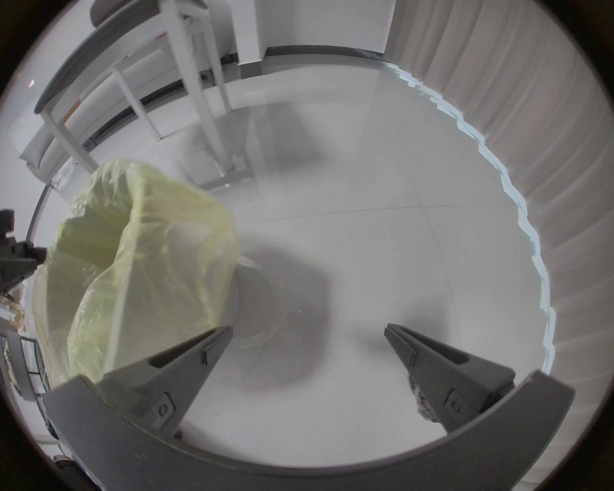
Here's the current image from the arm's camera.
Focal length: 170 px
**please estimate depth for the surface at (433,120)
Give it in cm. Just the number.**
56.1

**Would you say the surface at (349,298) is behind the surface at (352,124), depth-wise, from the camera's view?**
nope

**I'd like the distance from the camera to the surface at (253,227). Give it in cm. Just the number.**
33.8

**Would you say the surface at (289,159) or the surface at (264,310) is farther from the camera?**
surface at (289,159)

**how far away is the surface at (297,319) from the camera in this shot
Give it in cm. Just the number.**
27.8

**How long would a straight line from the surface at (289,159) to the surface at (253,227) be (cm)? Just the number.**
21.4

